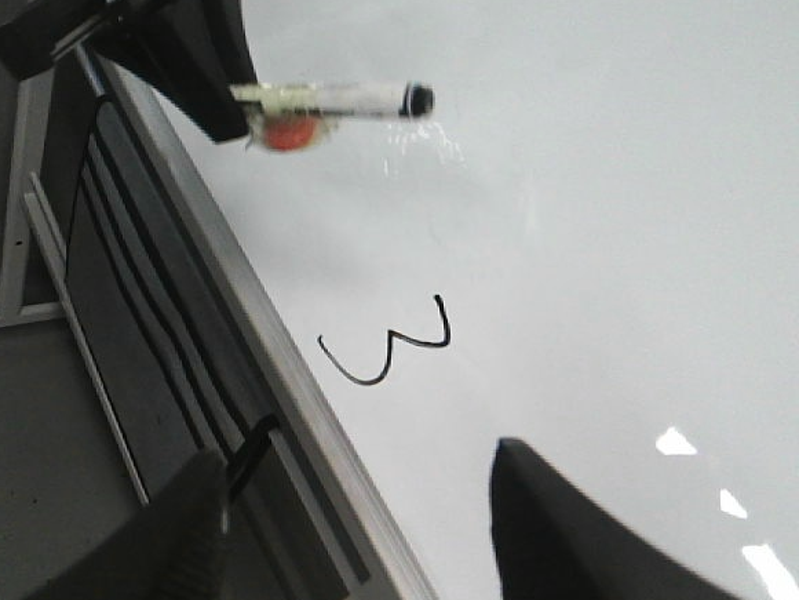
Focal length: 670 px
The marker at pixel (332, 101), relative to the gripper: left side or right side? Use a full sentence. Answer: The side of the gripper that the marker at pixel (332, 101) is on is the left.
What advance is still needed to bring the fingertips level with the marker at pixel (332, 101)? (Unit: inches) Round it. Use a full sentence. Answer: Measured along the approach axis, the fingertips are short of the marker at pixel (332, 101) by 8 inches.
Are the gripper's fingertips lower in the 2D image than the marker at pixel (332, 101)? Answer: Yes.
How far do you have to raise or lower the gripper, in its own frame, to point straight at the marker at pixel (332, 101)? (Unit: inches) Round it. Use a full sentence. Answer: The TCP, moving up or down in the tool frame to center on the marker at pixel (332, 101), needs to go 2 inches up.
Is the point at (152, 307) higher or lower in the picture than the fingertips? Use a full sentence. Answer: In the picture, the point at (152, 307) appears higher than the fingertips.
